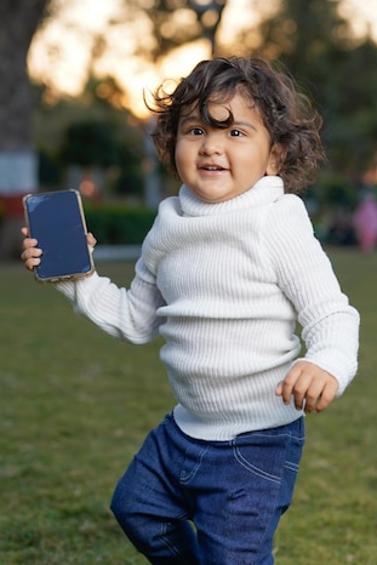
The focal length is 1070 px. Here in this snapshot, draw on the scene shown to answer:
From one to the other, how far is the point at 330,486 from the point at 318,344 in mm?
2015

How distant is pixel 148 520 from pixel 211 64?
1093 millimetres

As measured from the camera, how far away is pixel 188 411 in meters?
2.55

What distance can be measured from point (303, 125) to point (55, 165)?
3493 centimetres

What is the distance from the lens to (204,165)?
2483 millimetres

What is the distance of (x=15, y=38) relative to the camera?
758 inches

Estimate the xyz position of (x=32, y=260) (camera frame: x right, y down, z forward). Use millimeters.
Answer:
(-390, -56, 2678)

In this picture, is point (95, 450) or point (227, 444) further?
point (95, 450)

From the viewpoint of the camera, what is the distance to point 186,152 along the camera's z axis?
8.24ft

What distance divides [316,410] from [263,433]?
0.29 meters

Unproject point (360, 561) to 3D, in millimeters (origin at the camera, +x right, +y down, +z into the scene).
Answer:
(534, 866, 3337)

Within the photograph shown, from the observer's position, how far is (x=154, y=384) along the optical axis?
658cm

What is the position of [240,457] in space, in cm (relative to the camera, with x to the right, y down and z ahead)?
(12, 39, 242)

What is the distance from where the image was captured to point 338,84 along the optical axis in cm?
3457

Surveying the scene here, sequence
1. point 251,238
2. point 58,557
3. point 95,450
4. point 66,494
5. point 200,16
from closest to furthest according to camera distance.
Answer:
point 251,238, point 58,557, point 66,494, point 95,450, point 200,16

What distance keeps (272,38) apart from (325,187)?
44.1ft

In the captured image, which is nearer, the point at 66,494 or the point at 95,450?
the point at 66,494

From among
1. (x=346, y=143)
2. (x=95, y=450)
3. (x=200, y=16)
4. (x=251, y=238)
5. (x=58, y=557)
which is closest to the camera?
(x=251, y=238)

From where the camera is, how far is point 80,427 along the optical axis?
5.25m

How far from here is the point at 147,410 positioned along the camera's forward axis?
5.68 metres

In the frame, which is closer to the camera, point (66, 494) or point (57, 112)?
point (66, 494)

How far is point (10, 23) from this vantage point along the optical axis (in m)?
19.2

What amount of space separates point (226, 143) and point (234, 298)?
0.36 meters
